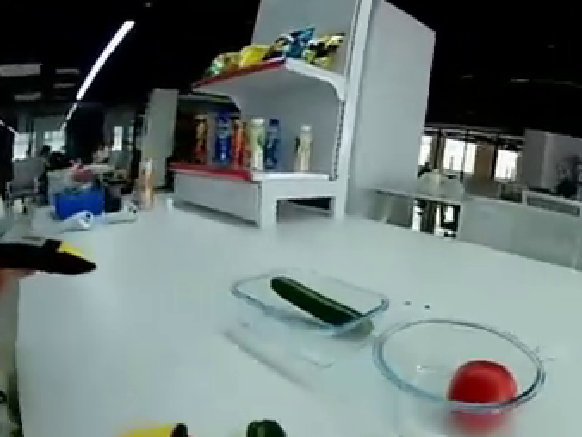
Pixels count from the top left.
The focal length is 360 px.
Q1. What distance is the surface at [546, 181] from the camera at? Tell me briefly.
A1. Depth: 5.93 metres.

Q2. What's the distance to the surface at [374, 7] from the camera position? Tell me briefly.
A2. Estimated at 2.83 metres.

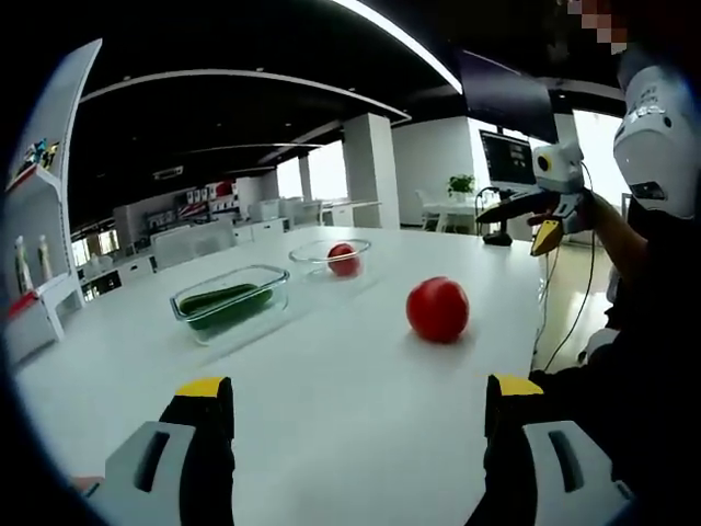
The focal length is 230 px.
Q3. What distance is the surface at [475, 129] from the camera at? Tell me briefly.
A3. Depth: 3.58 metres.

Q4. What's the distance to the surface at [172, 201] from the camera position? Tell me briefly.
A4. Estimated at 5.05 metres.

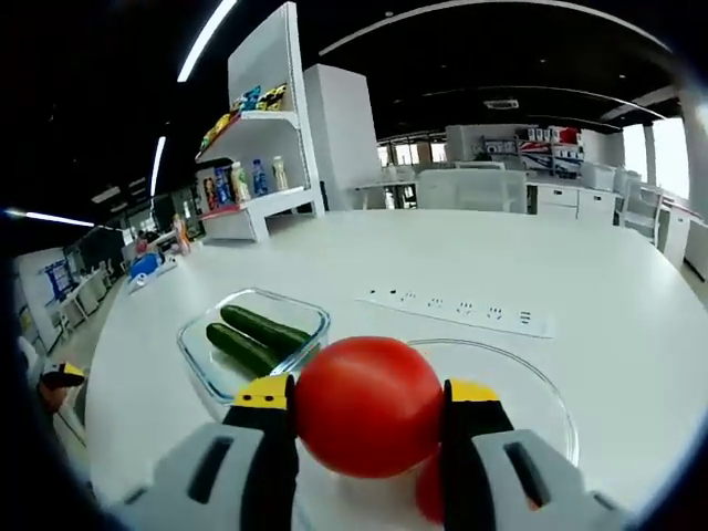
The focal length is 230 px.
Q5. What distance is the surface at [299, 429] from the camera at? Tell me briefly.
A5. Depth: 0.08 metres.

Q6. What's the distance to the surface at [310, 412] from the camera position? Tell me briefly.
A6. Estimated at 0.08 metres.

